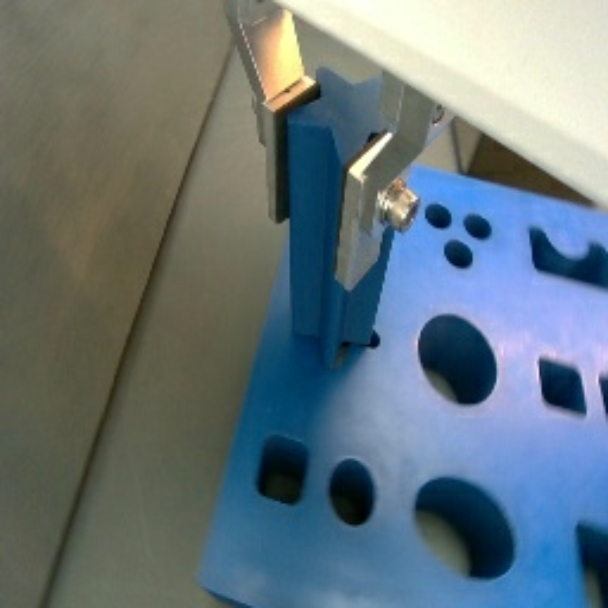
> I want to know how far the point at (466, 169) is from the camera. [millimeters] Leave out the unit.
335
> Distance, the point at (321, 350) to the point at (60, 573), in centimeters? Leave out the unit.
16.4
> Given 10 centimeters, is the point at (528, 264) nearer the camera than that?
nope
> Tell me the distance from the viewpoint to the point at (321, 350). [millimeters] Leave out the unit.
197
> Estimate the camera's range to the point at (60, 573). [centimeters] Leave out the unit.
19.5
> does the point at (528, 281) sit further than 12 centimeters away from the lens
yep
